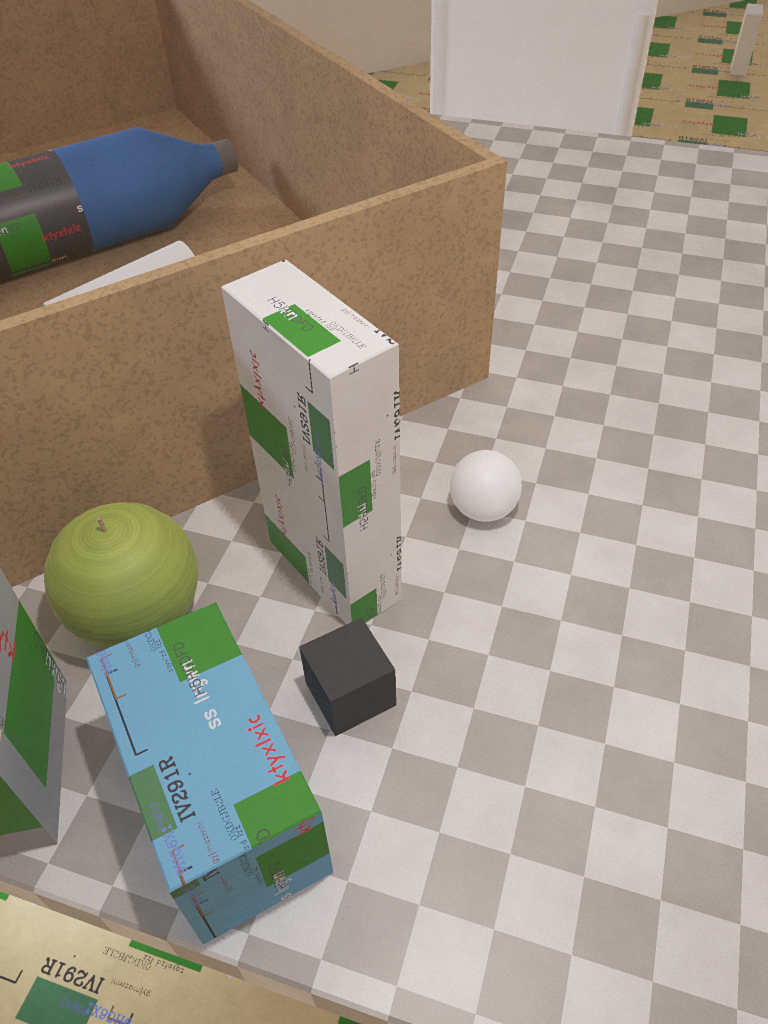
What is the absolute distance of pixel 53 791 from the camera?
42.0 centimetres

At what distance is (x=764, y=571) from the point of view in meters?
0.516

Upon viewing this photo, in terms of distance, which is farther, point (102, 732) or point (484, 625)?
point (484, 625)

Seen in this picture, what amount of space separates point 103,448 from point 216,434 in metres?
0.072

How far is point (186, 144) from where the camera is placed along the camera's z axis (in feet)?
2.508

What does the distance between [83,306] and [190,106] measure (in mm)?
619

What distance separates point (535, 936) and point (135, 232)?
65.4 centimetres

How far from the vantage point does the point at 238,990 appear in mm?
1211

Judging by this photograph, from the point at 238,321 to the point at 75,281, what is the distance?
1.347ft

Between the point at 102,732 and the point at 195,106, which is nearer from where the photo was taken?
the point at 102,732

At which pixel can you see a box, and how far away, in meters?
(322, 434), 0.387 meters

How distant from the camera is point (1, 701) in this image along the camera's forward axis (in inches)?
14.60

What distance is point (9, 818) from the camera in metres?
0.385

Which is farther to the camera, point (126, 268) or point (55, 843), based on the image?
point (126, 268)

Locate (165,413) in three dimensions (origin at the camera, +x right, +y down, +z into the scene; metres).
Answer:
(-0.130, -0.059, 0.500)

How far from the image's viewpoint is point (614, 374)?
25.38 inches

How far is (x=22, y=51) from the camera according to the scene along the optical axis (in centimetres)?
86.0

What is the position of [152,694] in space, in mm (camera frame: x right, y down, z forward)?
(-106, 84, 386)
